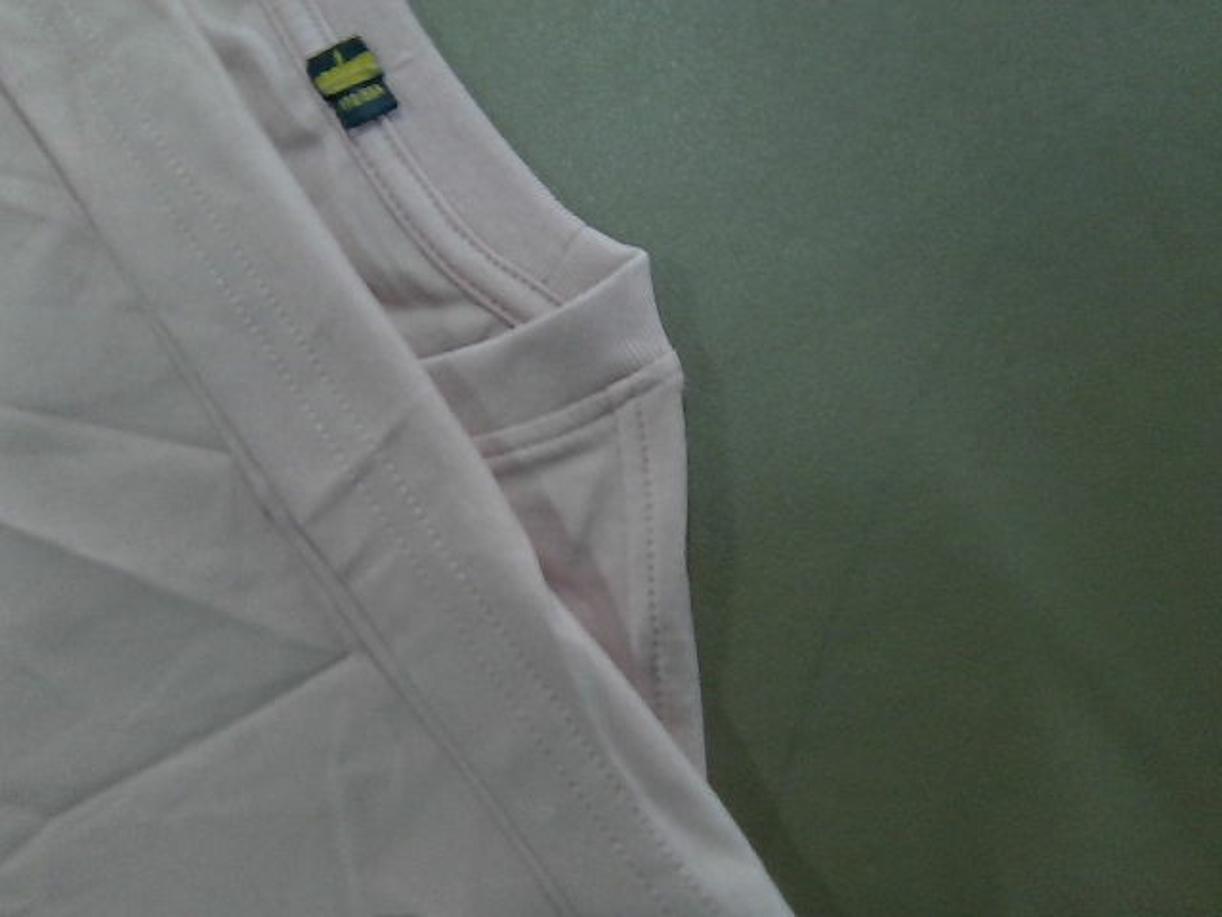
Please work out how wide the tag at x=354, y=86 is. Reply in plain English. The true width of the tag at x=354, y=86 is 1.2 cm.
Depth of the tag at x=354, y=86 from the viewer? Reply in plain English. From the lens, the tag at x=354, y=86 is about 16.5 cm away.
